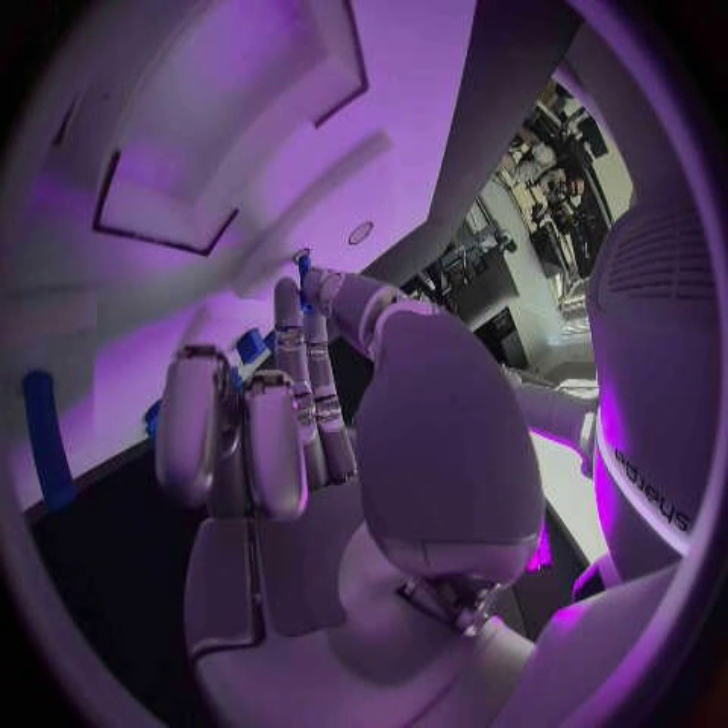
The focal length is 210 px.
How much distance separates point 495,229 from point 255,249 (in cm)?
151.4

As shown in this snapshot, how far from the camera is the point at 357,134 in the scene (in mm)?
70

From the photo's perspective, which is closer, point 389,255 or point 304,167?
point 304,167

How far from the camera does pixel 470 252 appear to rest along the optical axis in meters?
1.239

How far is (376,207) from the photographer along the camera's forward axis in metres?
0.134

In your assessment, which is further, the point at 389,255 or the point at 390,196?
the point at 389,255

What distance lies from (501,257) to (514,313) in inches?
73.86

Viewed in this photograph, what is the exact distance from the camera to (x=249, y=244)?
90mm

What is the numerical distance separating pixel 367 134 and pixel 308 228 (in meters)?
0.052

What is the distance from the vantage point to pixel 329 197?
94 millimetres

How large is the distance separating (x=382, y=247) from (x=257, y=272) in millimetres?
153

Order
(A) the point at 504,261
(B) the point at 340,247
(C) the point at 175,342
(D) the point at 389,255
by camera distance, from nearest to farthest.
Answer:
(C) the point at 175,342 < (B) the point at 340,247 < (D) the point at 389,255 < (A) the point at 504,261

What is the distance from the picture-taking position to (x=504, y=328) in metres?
2.586

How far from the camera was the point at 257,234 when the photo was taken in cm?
8.8

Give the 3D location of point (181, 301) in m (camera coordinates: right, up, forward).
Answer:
(-0.095, 0.026, 0.082)

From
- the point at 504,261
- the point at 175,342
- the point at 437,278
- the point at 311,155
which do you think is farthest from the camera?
the point at 504,261

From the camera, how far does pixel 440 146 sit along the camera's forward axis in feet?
0.348

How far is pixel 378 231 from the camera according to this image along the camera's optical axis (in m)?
0.172

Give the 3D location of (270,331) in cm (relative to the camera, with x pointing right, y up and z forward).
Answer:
(-9.0, 2.5, 19.6)

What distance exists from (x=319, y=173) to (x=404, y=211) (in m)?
0.116

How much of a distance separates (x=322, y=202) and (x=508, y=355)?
11.201ft

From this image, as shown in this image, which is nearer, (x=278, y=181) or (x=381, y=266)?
(x=278, y=181)

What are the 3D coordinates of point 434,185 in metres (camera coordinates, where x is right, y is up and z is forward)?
(0.070, 0.132, 0.156)
